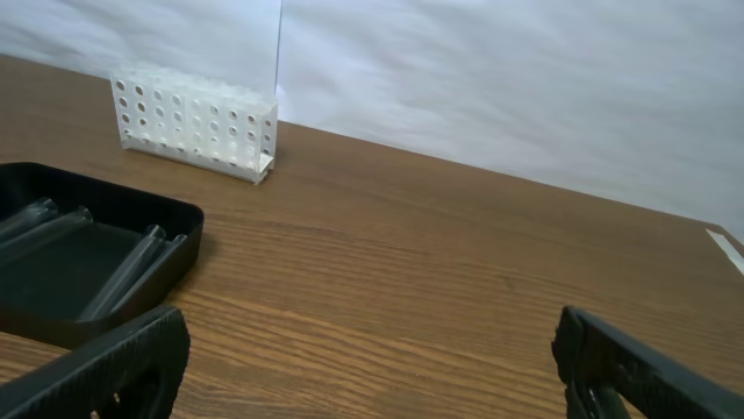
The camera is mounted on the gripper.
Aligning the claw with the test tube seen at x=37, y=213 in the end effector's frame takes 12 inches left and 3 inches down.
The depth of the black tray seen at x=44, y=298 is 11 inches.
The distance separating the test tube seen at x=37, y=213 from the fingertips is 15 inches.
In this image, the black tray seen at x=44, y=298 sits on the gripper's left.
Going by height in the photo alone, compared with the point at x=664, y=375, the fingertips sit higher.
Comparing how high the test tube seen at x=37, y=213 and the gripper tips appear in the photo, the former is higher.
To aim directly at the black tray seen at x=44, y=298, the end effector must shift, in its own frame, down.
